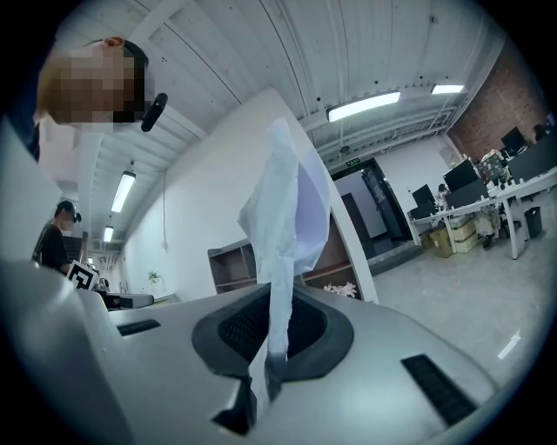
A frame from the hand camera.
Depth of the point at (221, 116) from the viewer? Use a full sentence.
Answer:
The camera is separated from the point at (221, 116) by 129.6 cm.
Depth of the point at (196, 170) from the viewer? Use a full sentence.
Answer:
The camera is separated from the point at (196, 170) by 128.1 cm.
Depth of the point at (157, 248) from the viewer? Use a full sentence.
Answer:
The camera is separated from the point at (157, 248) by 144.5 cm.
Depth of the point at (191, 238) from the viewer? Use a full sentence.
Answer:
The camera is separated from the point at (191, 238) by 115.4 cm.
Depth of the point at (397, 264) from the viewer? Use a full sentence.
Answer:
The camera is separated from the point at (397, 264) by 236.3 cm.
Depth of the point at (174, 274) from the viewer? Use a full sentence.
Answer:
The camera is separated from the point at (174, 274) by 122.3 cm.
